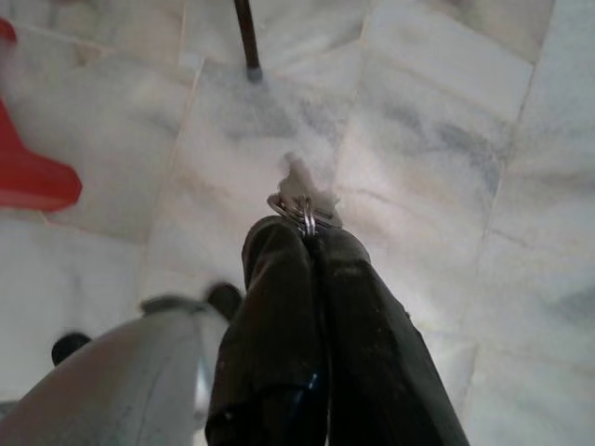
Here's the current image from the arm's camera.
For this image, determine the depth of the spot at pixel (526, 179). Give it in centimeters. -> Depth: 66.7 centimeters.
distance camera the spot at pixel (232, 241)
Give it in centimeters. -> Its depth is about 63.4 centimeters.
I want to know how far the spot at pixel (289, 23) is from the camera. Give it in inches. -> It's 25.7 inches away.
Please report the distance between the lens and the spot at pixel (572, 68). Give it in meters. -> About 0.683 meters.
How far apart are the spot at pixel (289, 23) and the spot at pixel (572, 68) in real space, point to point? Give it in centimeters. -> My estimate is 52.4 centimeters.
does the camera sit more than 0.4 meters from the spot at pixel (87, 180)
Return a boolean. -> true
